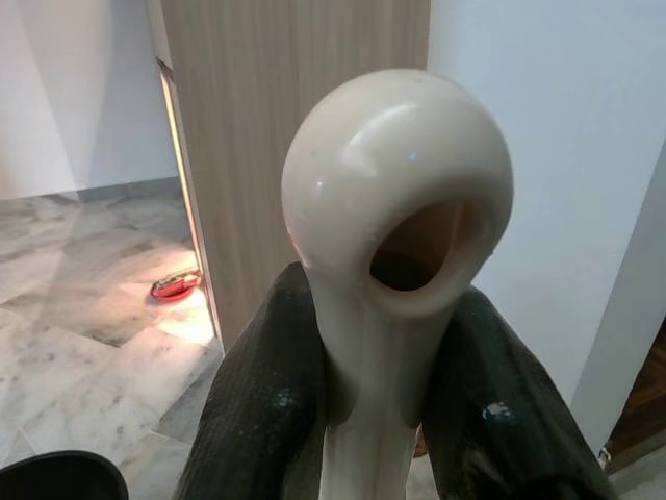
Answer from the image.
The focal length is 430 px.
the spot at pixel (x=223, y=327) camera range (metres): 0.881
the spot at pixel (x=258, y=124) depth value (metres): 0.733
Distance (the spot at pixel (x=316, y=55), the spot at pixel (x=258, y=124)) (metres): 0.152
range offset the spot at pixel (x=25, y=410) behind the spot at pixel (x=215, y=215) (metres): 0.314
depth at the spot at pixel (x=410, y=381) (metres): 0.069
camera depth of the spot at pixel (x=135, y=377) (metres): 1.193
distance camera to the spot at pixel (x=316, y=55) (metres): 0.718
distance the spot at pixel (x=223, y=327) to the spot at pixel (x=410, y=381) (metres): 0.861
